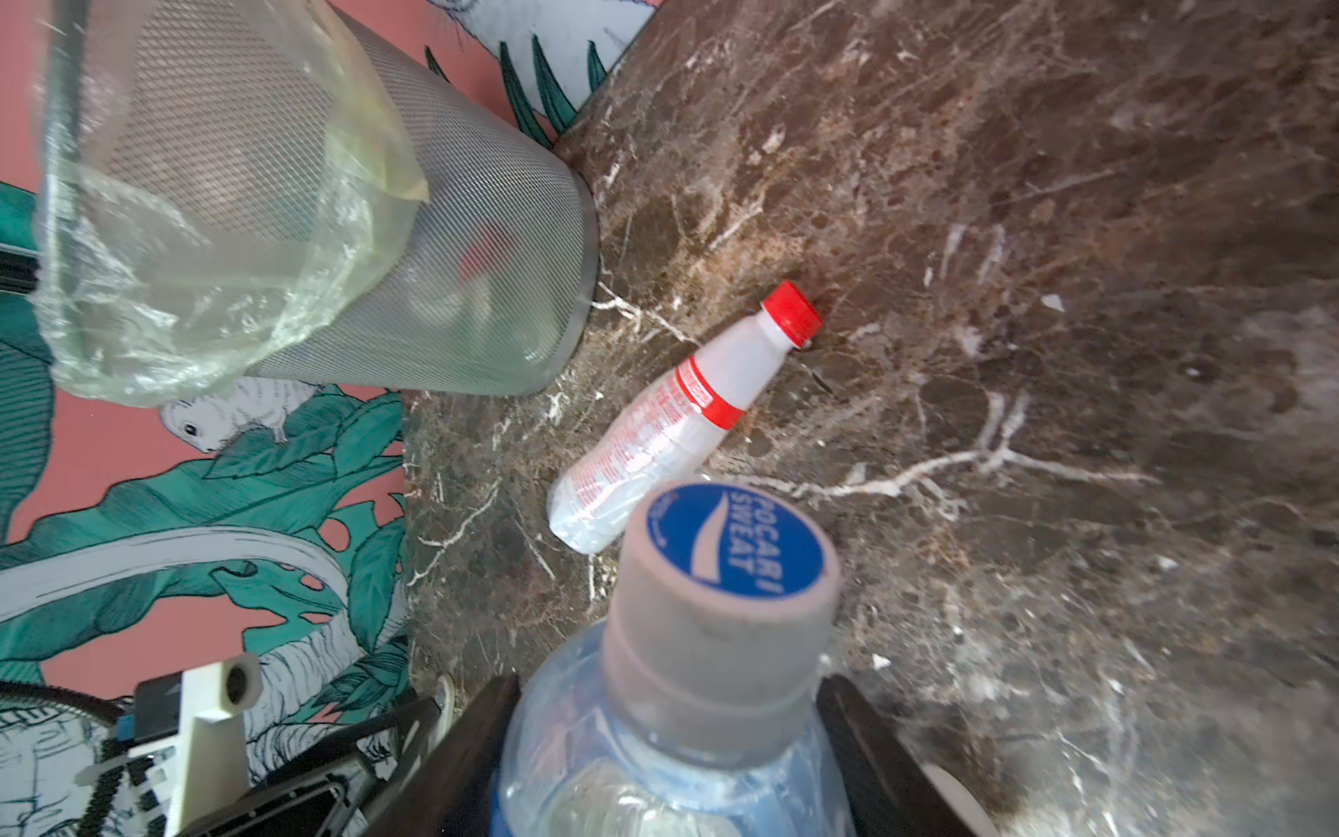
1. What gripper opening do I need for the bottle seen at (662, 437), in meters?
0.050
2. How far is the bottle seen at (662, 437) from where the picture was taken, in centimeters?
26.6
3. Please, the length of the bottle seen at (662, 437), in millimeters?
200
